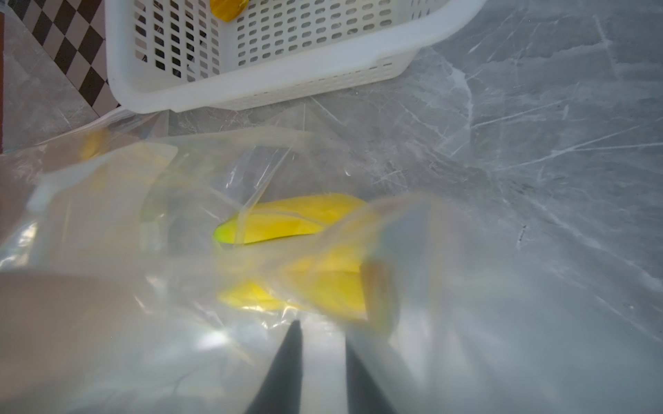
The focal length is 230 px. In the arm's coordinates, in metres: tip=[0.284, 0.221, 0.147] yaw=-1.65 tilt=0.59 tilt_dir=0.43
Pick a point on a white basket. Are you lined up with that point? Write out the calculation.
White basket: pixel (249, 49)
Where the gripper would land: (368, 265)
Error right in the image ≈ -0.134 m
Error up in the image ≈ 0.220 m
Image right, in the arm's axes = (cos(yaw), sin(yaw)) = (cos(-1.65), sin(-1.65)) = (-0.079, -0.997)
Image up, in the arm's axes = (-sin(yaw), cos(yaw)) = (0.997, -0.079)
Move = error right × image right + error up × image up = -0.134 × (-0.079, -0.997) + 0.220 × (0.997, -0.079) = (0.230, 0.116) m
Target = tip + move = (0.284, 0.221) + (0.230, 0.116) = (0.514, 0.337) m
Length of the move = √(0.230² + 0.116²) = 0.258 m
Lined up (within 0.02 m)? 0.258 ≥ 0.02, so no
